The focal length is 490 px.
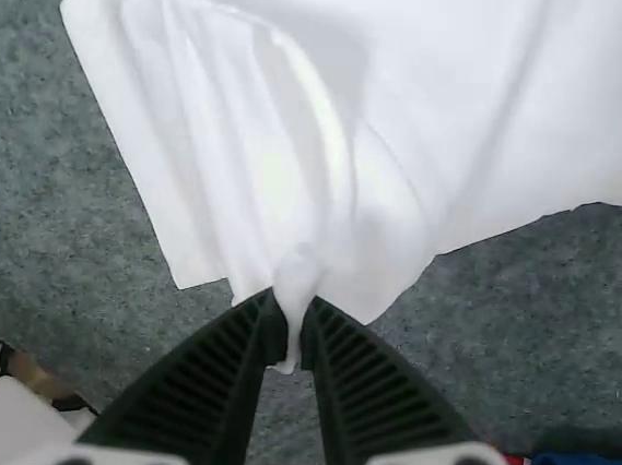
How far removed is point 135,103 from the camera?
172 millimetres

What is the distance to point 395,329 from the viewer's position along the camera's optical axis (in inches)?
8.22

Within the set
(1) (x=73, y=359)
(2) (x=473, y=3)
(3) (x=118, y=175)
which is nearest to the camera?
(2) (x=473, y=3)

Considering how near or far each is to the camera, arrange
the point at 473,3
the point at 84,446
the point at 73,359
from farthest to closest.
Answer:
the point at 73,359, the point at 473,3, the point at 84,446

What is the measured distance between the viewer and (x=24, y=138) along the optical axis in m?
0.18

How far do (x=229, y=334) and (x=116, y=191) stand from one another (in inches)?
3.97

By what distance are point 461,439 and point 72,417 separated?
0.20 m

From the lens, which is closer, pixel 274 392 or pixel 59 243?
pixel 59 243

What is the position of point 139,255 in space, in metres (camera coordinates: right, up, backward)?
(-0.068, -0.009, -0.198)

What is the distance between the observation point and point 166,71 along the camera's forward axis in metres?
0.16

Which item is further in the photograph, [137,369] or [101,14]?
[137,369]

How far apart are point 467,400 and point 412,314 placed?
5.3cm

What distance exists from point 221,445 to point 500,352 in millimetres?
160

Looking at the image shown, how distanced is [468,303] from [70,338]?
0.17 m

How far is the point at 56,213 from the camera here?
191 millimetres

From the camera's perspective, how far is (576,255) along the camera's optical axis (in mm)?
189

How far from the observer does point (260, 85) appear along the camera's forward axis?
15.3 centimetres

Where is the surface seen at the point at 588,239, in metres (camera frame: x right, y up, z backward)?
(0.106, -0.003, -0.186)

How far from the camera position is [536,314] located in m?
0.20

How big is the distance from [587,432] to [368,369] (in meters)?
0.18

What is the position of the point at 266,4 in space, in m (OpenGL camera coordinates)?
(-0.014, 0.069, -0.150)

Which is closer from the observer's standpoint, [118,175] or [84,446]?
[84,446]

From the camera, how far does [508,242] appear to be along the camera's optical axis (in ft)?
0.62
